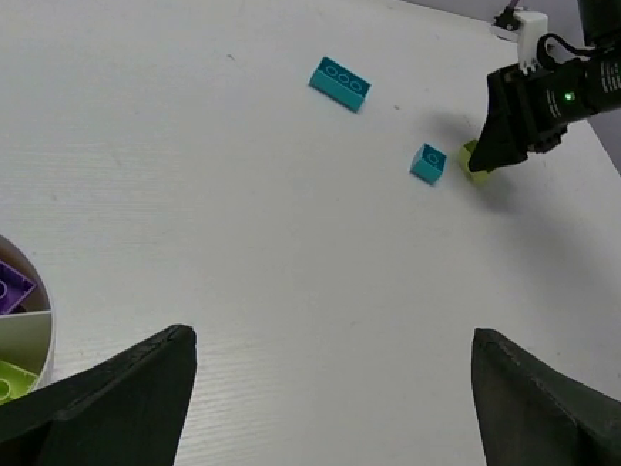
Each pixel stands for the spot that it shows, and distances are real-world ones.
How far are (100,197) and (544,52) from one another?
0.45 metres

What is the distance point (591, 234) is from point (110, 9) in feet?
2.06

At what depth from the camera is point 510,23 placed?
0.58 metres

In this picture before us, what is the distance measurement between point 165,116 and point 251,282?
0.608 ft

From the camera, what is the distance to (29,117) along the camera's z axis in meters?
0.49

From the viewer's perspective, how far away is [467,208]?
646 millimetres

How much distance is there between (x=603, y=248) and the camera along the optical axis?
71.0 centimetres

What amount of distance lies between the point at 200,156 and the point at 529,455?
1.565ft

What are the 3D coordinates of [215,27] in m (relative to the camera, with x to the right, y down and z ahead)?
(-0.103, -0.225, 0.641)

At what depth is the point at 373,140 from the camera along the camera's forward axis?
0.64 metres

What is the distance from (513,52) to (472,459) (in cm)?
67.7

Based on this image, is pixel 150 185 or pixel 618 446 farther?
pixel 150 185

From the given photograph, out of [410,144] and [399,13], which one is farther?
[399,13]

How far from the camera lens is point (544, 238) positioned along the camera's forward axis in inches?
26.50

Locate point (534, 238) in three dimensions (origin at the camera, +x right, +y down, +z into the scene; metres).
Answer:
(0.274, 0.007, 0.665)

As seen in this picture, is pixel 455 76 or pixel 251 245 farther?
pixel 455 76

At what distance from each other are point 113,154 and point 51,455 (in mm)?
451

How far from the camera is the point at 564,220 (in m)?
0.71

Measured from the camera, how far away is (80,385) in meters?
0.10

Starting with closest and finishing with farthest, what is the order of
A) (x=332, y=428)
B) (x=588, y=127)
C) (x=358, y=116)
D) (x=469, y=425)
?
(x=332, y=428)
(x=469, y=425)
(x=358, y=116)
(x=588, y=127)

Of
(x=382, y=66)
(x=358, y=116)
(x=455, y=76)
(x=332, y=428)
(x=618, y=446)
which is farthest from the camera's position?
(x=455, y=76)

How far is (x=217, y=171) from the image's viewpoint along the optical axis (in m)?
0.53

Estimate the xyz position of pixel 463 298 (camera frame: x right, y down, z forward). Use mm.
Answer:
(159, 68, 568)
